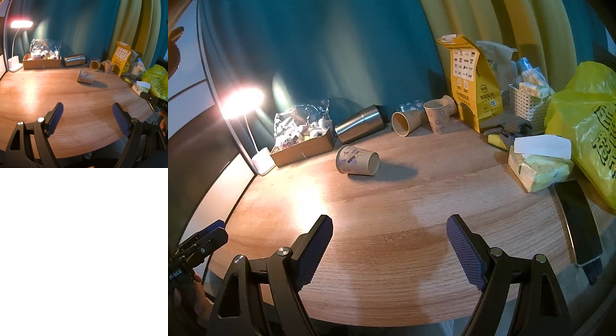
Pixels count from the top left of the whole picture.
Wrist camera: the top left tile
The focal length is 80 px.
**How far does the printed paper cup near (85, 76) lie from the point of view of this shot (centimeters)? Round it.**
39

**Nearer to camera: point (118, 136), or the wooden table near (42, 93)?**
point (118, 136)

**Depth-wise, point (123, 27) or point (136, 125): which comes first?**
point (136, 125)

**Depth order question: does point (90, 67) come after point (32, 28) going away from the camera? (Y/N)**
Y

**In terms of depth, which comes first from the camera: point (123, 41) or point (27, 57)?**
point (27, 57)

